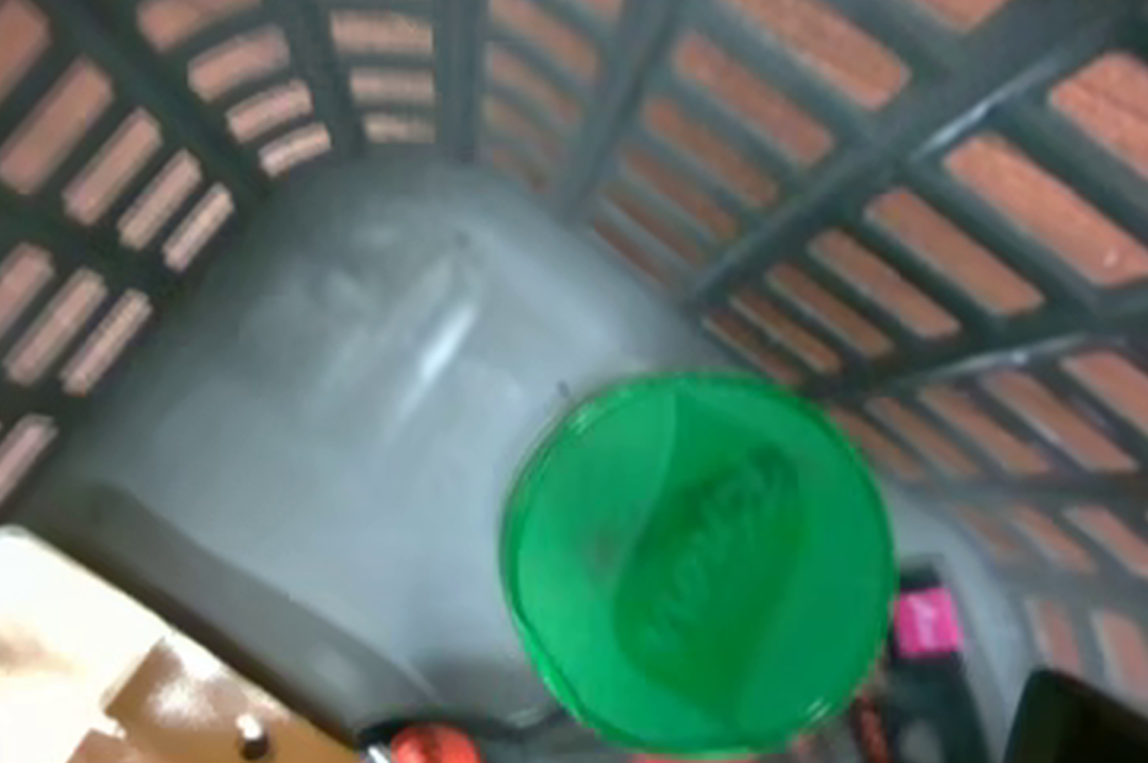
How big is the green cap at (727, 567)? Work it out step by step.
Real size ≈ 6.7 cm
Endpoints: (504, 567), (892, 567)
Size in pixels = 892 − 504 = 388 px
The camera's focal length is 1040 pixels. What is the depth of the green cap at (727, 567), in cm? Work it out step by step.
Depth = focal length × real size ÷ size in pixels = 1040 × 6.7 ÷ 388 = 18.0 cm
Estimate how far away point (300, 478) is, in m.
0.261
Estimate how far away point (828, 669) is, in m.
0.176
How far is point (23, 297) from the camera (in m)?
0.198
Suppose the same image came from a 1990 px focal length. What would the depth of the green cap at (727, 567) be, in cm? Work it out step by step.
Depth = focal length × real size ÷ size in pixels = 1990 × 6.7 ÷ 388 = 34.4 cm
